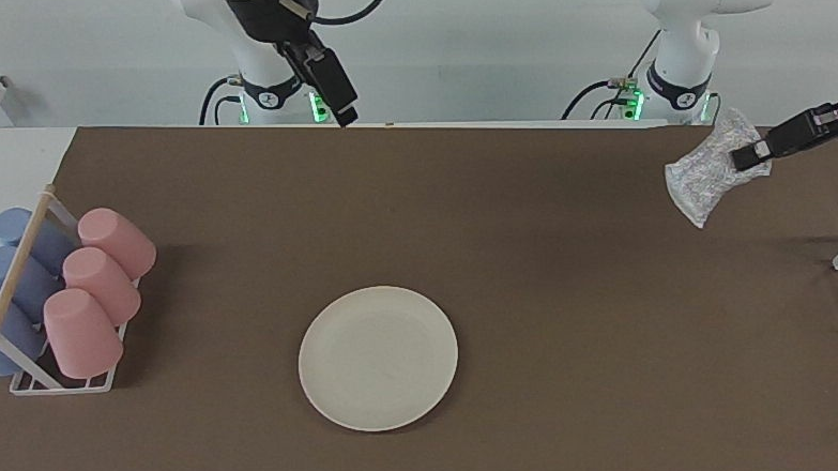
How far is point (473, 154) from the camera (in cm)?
120.7
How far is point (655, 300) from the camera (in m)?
1.030
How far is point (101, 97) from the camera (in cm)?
194.3
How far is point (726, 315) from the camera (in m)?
1.014
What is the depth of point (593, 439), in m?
0.901
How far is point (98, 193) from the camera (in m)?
1.138
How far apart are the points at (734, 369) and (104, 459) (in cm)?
88.0
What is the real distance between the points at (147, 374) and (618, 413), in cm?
67.4
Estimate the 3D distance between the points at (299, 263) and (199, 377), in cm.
22.7
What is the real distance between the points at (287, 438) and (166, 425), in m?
0.169
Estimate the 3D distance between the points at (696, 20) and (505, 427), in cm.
79.8
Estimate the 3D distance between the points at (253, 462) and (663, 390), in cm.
57.4
